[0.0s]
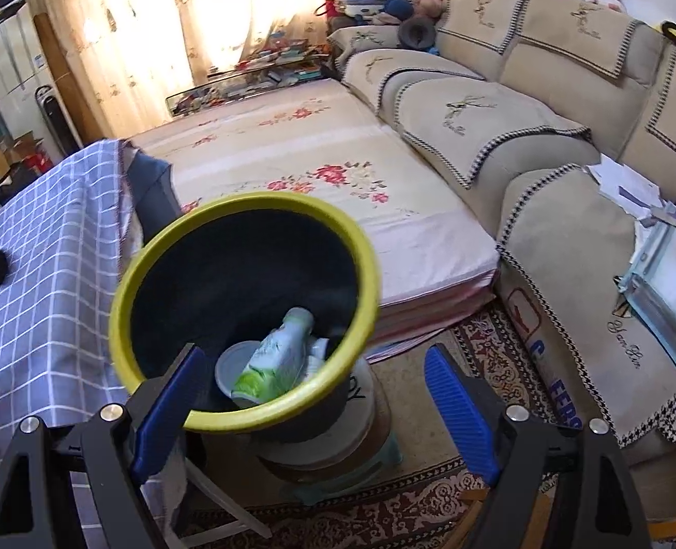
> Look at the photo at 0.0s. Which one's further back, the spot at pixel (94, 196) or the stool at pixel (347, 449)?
stool at pixel (347, 449)
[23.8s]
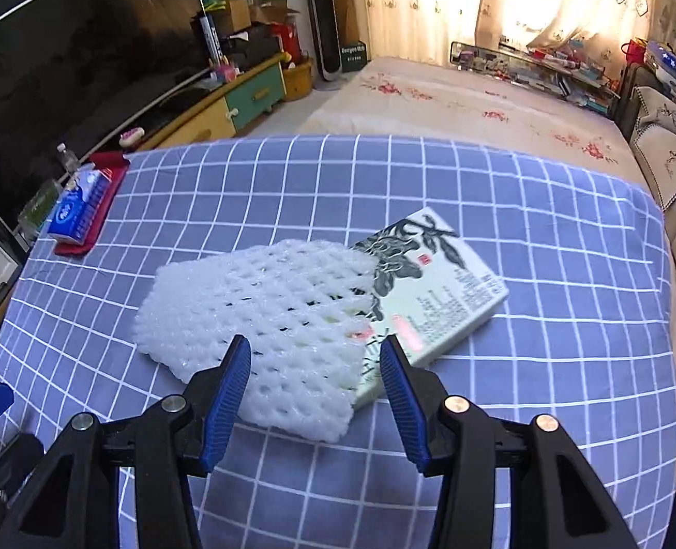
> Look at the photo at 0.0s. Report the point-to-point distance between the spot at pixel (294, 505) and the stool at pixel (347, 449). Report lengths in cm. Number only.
42.3
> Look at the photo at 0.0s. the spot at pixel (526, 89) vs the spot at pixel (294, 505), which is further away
spot at pixel (526, 89)
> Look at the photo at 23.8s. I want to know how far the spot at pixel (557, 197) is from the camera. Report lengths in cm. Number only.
19.7
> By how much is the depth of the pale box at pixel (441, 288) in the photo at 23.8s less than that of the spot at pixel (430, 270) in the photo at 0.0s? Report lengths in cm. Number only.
66.0
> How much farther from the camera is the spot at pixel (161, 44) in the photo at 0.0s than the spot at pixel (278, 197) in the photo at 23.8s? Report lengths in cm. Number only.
149.3
